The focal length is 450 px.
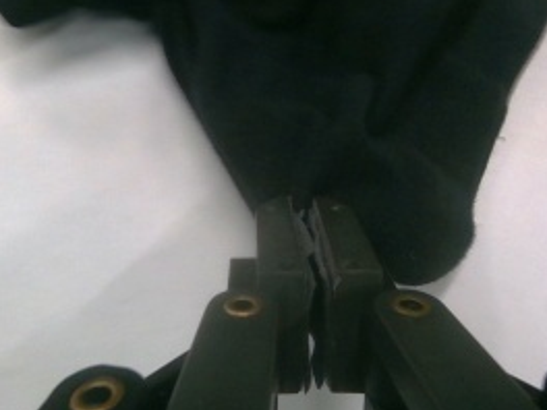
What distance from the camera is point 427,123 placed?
0.15 m

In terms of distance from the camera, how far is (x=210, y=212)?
135 mm

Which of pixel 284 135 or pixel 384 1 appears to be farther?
pixel 384 1

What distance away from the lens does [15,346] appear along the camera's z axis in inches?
4.48

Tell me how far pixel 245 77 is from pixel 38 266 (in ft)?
0.27

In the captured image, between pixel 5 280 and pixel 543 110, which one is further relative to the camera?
pixel 543 110

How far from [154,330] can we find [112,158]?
5.6 centimetres

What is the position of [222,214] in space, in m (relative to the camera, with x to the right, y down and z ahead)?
(-0.015, 0.003, 0.133)

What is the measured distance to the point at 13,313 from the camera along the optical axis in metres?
0.12

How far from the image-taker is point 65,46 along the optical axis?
158 millimetres

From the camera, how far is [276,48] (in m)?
0.15

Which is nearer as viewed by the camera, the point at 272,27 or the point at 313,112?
the point at 313,112

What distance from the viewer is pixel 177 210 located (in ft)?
0.44

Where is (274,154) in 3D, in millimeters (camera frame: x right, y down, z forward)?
(0, -14, 126)

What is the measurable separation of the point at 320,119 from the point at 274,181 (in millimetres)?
26

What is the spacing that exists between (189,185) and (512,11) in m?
0.14

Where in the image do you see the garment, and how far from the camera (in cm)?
(336, 73), 15.1 cm

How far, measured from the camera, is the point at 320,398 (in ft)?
0.36
